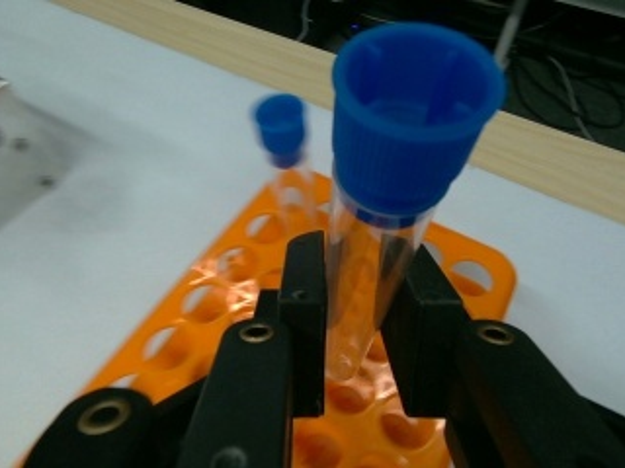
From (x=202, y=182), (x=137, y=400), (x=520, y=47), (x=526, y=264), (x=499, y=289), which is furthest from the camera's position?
(x=520, y=47)

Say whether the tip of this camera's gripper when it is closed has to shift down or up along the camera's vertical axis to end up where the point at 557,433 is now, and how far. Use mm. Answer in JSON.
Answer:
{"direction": "down", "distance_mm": 16}

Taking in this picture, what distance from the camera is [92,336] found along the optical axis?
0.707 ft

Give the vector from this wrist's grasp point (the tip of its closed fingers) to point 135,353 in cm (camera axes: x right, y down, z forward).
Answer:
(-7.5, 3.9, 4.9)

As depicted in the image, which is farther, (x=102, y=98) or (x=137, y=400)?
(x=102, y=98)

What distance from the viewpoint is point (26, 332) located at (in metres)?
0.22

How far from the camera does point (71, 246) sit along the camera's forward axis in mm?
249

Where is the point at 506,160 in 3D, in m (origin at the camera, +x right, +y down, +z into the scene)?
(0.144, -0.054, 0.315)

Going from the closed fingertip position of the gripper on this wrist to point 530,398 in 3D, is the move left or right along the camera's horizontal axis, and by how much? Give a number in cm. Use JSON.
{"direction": "right", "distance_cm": 2.0}

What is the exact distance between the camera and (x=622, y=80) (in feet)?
4.65

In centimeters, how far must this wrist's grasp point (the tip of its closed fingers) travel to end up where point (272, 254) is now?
7.9

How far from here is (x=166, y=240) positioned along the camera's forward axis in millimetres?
250

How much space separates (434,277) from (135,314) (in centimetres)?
18.8

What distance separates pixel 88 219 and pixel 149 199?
1.49 inches

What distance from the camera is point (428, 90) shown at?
0.05 meters

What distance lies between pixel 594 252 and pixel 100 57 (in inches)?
15.75

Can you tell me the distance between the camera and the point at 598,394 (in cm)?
19.6

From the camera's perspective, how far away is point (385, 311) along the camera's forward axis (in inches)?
3.15

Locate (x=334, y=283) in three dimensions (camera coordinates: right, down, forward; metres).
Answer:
(0.004, 0.009, 0.073)

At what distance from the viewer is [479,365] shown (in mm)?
61

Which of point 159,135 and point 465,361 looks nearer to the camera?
point 465,361

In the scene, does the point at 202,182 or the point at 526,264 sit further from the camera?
the point at 202,182

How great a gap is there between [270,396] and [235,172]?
240 mm

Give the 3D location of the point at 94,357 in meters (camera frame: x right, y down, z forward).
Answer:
(-0.108, 0.062, 0.209)

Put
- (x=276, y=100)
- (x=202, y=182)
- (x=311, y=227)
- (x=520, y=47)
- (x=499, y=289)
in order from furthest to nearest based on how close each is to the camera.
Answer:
1. (x=520, y=47)
2. (x=202, y=182)
3. (x=311, y=227)
4. (x=499, y=289)
5. (x=276, y=100)

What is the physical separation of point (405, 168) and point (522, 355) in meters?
0.04

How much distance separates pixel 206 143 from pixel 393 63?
268 mm
